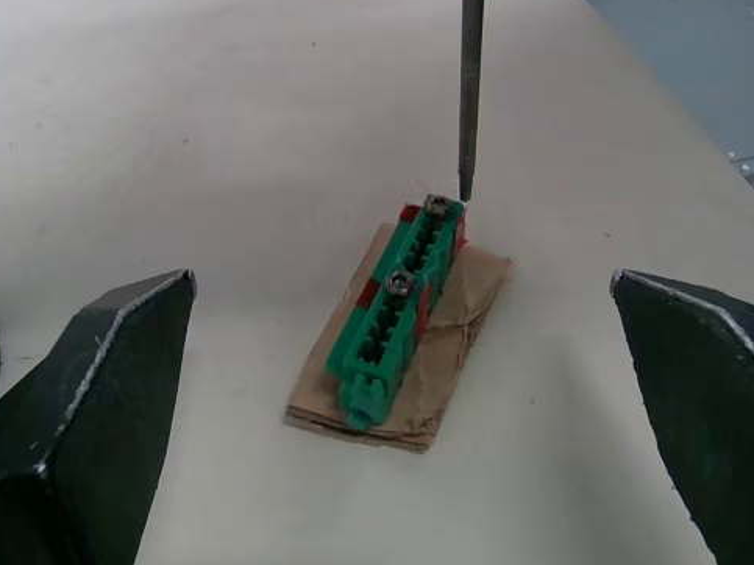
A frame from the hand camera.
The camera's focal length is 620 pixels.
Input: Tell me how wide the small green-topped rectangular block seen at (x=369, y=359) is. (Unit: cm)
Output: 1.3cm
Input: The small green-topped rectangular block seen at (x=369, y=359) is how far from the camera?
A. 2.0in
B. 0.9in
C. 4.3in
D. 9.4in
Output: C
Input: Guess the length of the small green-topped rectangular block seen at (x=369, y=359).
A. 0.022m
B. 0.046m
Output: B
